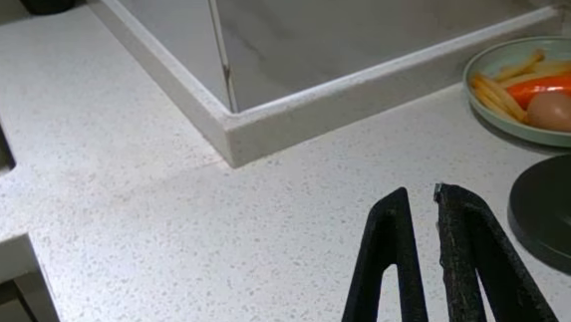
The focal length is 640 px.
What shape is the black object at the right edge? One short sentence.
It looks round and flat.

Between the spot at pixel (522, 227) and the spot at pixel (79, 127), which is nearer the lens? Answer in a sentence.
For the spot at pixel (79, 127) versus the spot at pixel (522, 227), closer to the camera is the spot at pixel (522, 227).

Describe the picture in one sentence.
A black gripper reaches over a pale speckled counter with a raised ledge, a bowl of food and a dark disc-like object on the right.

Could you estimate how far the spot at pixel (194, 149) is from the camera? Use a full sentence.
The camera's distance to the spot at pixel (194, 149) comes out to 63.9 centimetres.

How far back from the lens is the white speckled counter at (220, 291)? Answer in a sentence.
The estimated depth of the white speckled counter at (220, 291) from the camera is 47.4 centimetres.

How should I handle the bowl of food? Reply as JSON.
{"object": "bowl of food", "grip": "hold it firmly by the rim", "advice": "keep it level and move slowly so nothing rolls out"}

